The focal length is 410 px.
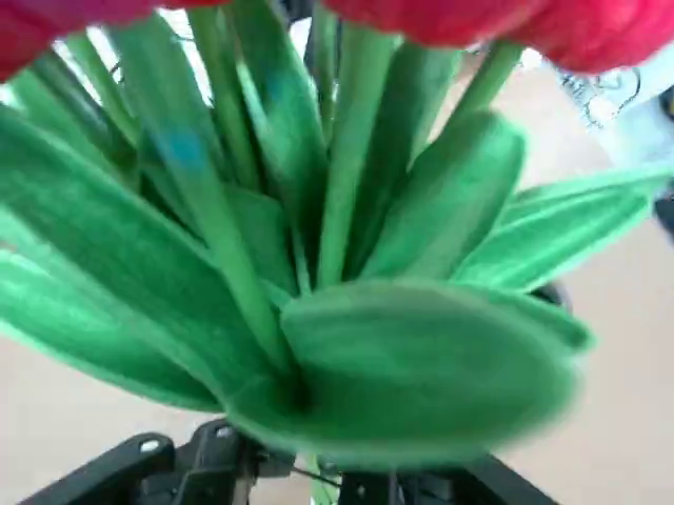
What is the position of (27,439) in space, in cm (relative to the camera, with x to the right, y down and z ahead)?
(-37.2, 21.7, 48.1)

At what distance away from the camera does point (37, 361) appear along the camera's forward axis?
0.50 metres

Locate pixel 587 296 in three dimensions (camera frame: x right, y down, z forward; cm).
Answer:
(41.7, 6.7, 68.4)

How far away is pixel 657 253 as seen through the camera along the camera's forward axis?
2.418ft

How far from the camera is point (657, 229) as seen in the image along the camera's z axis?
0.75 meters

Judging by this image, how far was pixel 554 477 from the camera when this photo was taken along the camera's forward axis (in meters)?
0.59

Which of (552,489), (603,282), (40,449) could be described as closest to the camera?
(40,449)

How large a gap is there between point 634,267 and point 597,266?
77 millimetres

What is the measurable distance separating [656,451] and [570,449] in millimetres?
152

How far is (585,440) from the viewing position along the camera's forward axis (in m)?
0.61

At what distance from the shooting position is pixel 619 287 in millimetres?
701

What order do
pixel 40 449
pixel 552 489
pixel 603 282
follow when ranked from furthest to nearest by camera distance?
1. pixel 603 282
2. pixel 552 489
3. pixel 40 449

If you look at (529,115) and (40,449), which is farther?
(529,115)

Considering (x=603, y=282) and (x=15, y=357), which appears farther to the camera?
(x=603, y=282)

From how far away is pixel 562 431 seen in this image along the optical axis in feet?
2.01

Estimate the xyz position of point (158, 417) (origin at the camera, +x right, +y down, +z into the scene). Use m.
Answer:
(-0.231, 0.204, 0.513)

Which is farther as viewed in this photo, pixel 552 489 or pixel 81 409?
pixel 552 489

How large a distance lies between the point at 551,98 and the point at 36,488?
1.01m

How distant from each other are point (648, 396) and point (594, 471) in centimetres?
16.1

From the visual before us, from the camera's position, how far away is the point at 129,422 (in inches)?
19.91

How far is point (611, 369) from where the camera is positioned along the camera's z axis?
2.150ft

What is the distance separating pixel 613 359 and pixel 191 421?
25.82 inches

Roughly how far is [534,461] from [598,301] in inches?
11.32
